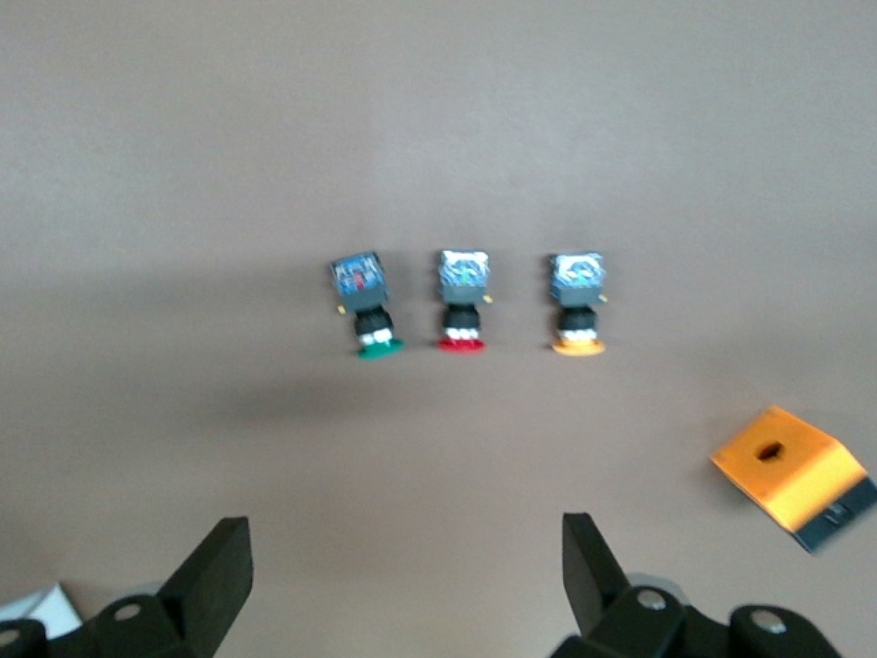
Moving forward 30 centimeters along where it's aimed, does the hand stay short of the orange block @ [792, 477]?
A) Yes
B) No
B) No
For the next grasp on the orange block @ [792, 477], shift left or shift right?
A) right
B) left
A) right
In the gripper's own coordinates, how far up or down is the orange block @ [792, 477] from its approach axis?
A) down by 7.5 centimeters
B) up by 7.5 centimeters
A) down by 7.5 centimeters
